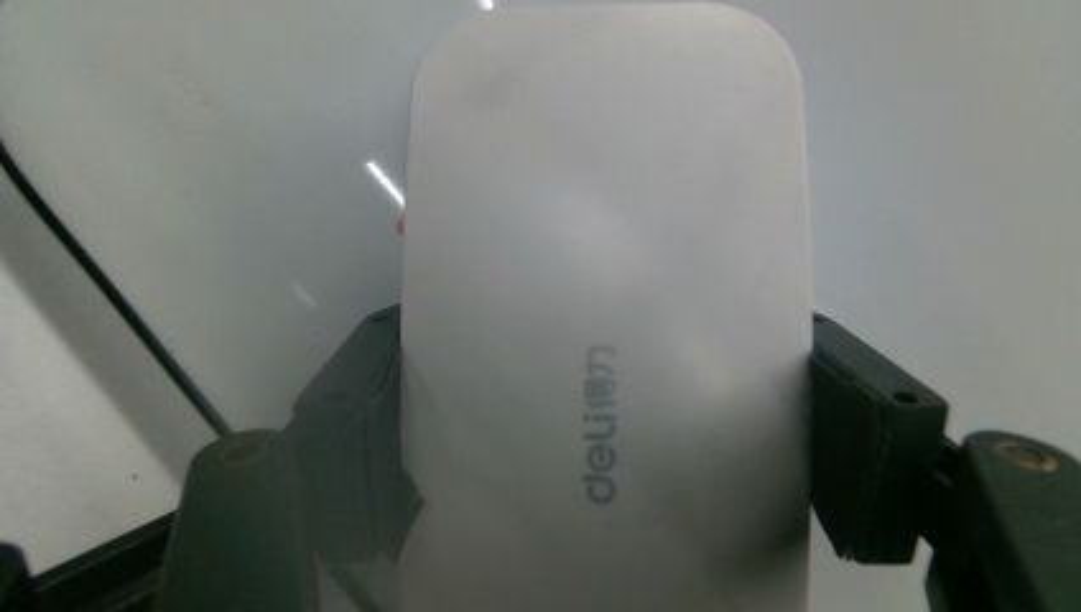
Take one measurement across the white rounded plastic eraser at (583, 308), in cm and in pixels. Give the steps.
Real size: about 5.6 cm
Edge pixels: (403, 307), (809, 310)
Size in pixels = sqrt((809 - 403)^2 + (310 - 307)^2) = 406 px
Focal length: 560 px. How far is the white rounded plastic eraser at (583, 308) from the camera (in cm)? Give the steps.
Distance from the camera = focal length * real size / size in pixels = 560 * 5.6 / 406 = 7.7 cm
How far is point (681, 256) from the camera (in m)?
0.075
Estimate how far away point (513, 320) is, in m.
0.074
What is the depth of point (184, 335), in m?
0.111
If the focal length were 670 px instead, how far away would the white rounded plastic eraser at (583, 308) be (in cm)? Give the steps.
Distance from the camera = focal length * real size / size in pixels = 670 * 5.6 / 406 = 9.2 cm
